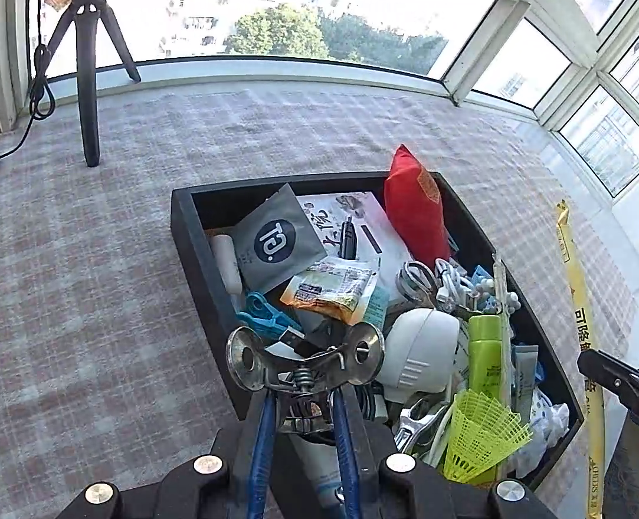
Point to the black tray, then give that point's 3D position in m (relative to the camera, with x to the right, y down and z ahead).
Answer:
(187, 242), at (-0.096, -0.014, 0.254)

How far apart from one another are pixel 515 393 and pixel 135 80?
55.2cm

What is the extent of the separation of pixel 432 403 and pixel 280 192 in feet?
0.658

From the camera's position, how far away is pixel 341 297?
24.9 cm

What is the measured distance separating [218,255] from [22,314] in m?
0.168

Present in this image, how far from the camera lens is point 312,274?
27.0 centimetres

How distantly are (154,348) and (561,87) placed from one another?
151.6cm

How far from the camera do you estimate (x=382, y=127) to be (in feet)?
1.813

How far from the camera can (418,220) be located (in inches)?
13.12

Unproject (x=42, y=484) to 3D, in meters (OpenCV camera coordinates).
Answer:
(-0.180, 0.140, 0.147)

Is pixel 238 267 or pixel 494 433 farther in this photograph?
pixel 238 267

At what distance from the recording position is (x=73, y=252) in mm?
251

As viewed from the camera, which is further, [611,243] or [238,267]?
[611,243]

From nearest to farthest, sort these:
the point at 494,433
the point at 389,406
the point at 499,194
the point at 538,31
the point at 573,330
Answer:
1. the point at 494,433
2. the point at 389,406
3. the point at 573,330
4. the point at 499,194
5. the point at 538,31

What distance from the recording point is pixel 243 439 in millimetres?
82

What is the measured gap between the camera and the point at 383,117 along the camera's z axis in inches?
22.74

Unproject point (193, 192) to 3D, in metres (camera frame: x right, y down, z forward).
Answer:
(-0.098, -0.054, 0.271)

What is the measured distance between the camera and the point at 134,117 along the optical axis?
0.368m

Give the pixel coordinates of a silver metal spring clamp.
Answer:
(305, 363)
